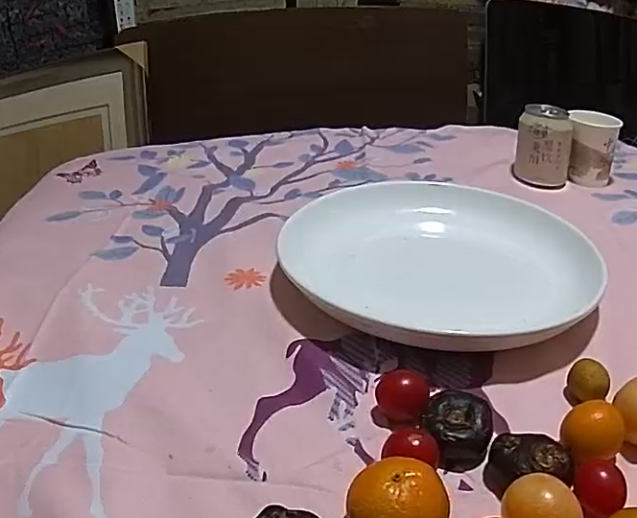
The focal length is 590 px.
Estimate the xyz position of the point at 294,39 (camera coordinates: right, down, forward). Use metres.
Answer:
(-0.057, -0.572, 1.456)

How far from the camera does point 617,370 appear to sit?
0.36 m

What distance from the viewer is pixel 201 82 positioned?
1.48 meters

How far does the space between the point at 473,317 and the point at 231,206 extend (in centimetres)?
29.5

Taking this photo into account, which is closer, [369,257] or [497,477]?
[497,477]

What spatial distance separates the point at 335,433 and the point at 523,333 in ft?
0.43

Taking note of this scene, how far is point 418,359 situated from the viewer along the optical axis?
37.9 centimetres

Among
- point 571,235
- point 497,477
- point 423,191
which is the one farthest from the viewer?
point 423,191

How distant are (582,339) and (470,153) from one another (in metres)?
0.41

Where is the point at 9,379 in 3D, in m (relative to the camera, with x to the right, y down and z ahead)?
(-0.215, 0.074, 0.363)

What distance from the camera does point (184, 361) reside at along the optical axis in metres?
0.39

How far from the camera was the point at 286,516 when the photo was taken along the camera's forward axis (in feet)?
0.82

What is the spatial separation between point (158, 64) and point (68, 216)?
966mm

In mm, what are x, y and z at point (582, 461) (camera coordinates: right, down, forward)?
(143, 102, 280)

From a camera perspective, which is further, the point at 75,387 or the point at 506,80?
the point at 506,80

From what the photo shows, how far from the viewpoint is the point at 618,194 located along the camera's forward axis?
2.119ft

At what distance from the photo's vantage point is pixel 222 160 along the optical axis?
2.461 feet

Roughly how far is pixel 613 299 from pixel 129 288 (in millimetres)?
398

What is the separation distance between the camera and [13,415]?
33.4 centimetres

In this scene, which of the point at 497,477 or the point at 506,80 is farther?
the point at 506,80

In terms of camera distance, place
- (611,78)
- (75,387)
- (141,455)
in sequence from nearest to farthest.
(141,455)
(75,387)
(611,78)

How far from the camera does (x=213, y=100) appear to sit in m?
1.50

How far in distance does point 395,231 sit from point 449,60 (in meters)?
1.11
